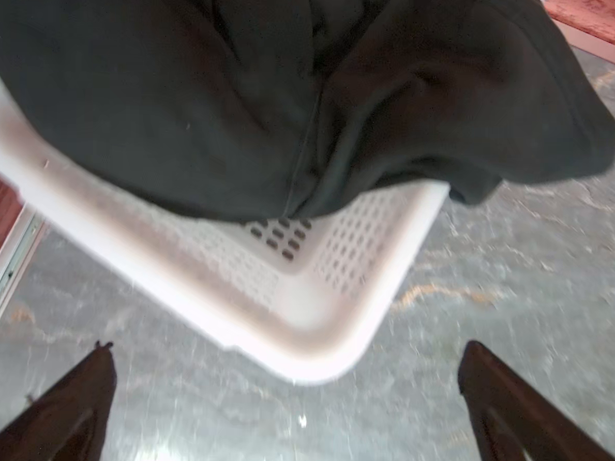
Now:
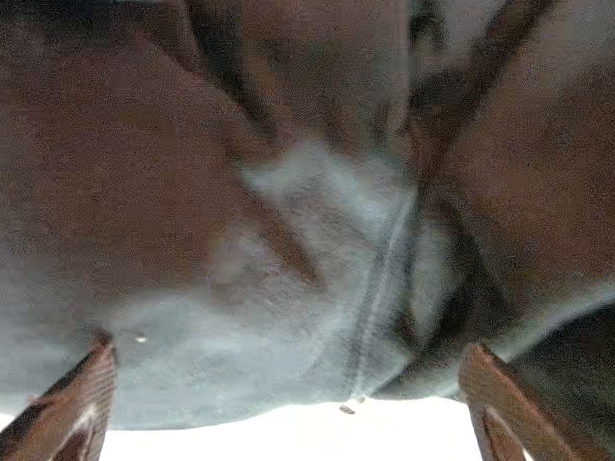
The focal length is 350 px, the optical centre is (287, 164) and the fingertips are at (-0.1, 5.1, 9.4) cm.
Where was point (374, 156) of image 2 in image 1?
[298, 85]
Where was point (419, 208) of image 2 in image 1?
[318, 111]
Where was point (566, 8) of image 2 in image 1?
[380, 19]
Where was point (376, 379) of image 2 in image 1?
[299, 196]
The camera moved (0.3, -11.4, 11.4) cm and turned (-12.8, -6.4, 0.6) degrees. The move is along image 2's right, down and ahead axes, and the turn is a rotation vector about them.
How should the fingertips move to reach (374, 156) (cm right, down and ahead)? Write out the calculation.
Match in image 1: (298, 85)
Lens distortion: small
With the camera's turn undone = (298, 85) rotated by (12.8, 6.4, -0.6) degrees = (339, -5)
Shift in y = -5 − 156 = -161 px
Pixels from centre = -5 − 164 = -169 px
Depth = (focal length × move down − pixels from centre × move ahead) / shift = (350 × (-11.4) − (-169) × 11.4) / (-161) = (-3990 − (-1926.6)) / (-161) = -2063.4 / (-161) = 12.8 cm
Right of the camera = (x − centre x) × depth / focal length = (374 − 287) × 12.8 / 350 = 3.2 cm
Down from the camera = (y − centre y) × depth / focal length = (156 − 164) × 12.8 / 350 = -0.3 cm
From the fingertips = (right, down, depth) − fingertips = (3.2, -0.3, 12.8) − (-0.1, 5.1, 9.4) = (3.3, -5.4, 3.4) cm
Between the fingers? no
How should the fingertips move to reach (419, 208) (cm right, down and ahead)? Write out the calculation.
Match in image 1: (318, 111)
Lens distortion: small
With the camera's turn undone = (318, 111) rotated by (12.8, 6.4, -0.6) degrees = (360, 24)
Shift in y = 24 − 208 = -184 px
Pixels from centre = 24 − 164 = -140 px
Depth = (focal length × move down − pixels from centre × move ahead) / shift = (350 × (-11.4) − (-140) × 11.4) / (-184) = (-3990 − (-1596)) / (-184) = -2394 / (-184) = 13.0 cm
Right of the camera = (x − centre x) × depth / focal length = (419 − 287) × 13.0 / 350 = 4.9 cm
Down from the camera = (y − centre y) × depth / focal length = (208 − 164) × 13.0 / 350 = 1.6 cm
From the fingertips = (right, down, depth) − fingertips = (4.9, 1.6, 13.0) − (-0.1, 5.1, 9.4) = (5.0, -3.5, 3.6) cm
Between the fingers? no
